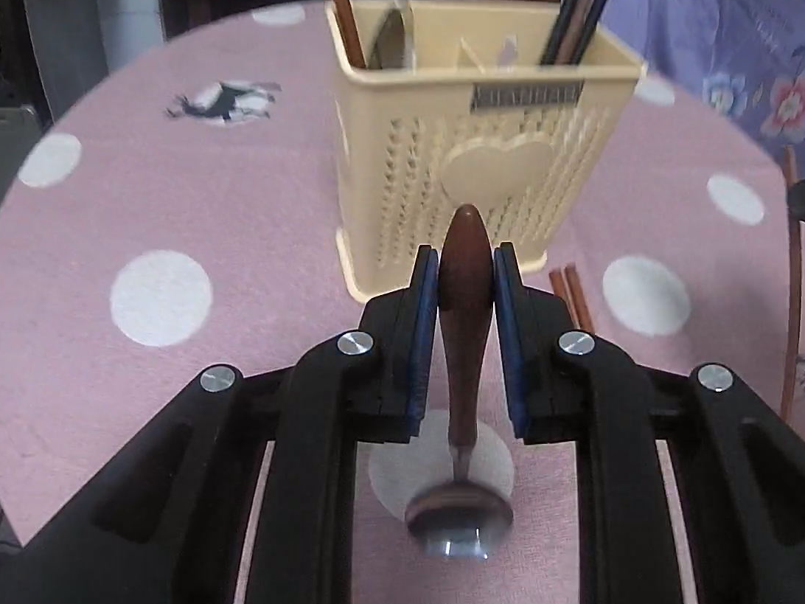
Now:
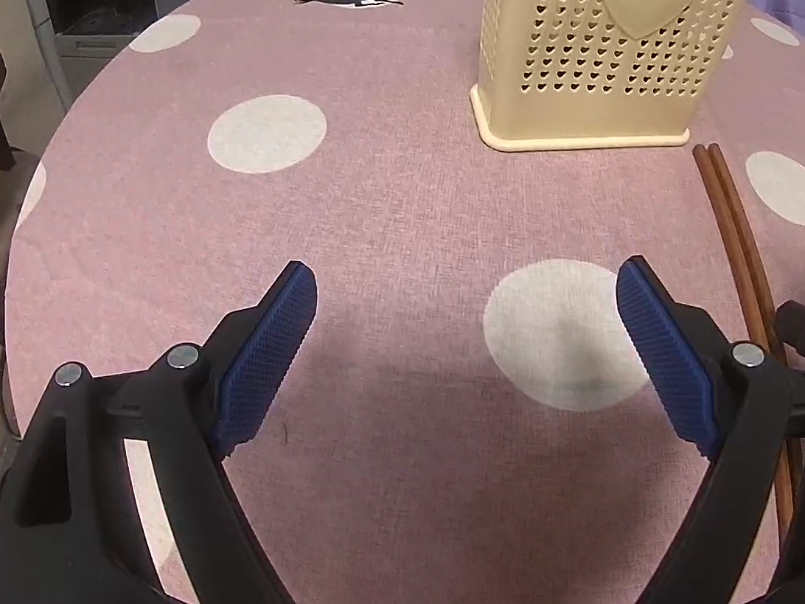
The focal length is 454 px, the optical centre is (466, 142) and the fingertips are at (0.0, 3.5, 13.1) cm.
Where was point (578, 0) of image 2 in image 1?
[422, 197]
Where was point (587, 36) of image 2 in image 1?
[434, 217]
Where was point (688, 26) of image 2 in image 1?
[537, 189]
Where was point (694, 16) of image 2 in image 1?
[544, 180]
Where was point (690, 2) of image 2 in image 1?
[538, 174]
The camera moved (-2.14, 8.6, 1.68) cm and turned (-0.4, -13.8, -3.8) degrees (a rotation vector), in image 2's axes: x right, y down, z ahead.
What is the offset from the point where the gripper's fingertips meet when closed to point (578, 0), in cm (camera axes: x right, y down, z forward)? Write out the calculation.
In image 1: (422, 197)
Lens distortion: small
Without the rotation = (422, 197) rotated by (0.4, 13.8, 3.8) degrees = (528, 195)
Shift in y = 195 - 0 = 195 px
Pixels from centre = 195 - 142 = 53 px
Depth = (focal length * move down - pixels from centre * move ahead) / shift = (454 * 8.6 - 53 * 1.68) / 195 = (3904.4 - 89.04) / 195 = 3815.36 / 195 = 19.6 cm
Right of the camera ~ 5.1 cm
Down from the camera ~ -6.5 cm
Offset = (right, down, depth) - fingertips = (5.1, -6.5, 19.6) - (0.0, 3.5, 13.1) = (5.1, -10.0, 6.5) cm
Between the fingers? no
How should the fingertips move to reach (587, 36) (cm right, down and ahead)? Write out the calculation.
In image 1: (434, 217)
Lens distortion: small
Without the rotation = (434, 217) rotated by (0.4, 13.8, 3.8) degrees = (539, 216)
Shift in y = 216 - 36 = 180 px
Pixels from centre = 216 - 142 = 74 px
Depth = (focal length * move down - pixels from centre * move ahead) / shift = (454 * 8.6 - 74 * 1.68) / 180 = (3904.4 - 124.32) / 180 = 3780.08 / 180 = 21.0 cm
Right of the camera ~ 5.9 cm
Down from the camera ~ -5.1 cm
Offset = (right, down, depth) - fingertips = (5.9, -5.1, 21.0) - (0.0, 3.5, 13.1) = (5.9, -8.6, 7.9) cm
Between the fingers? no
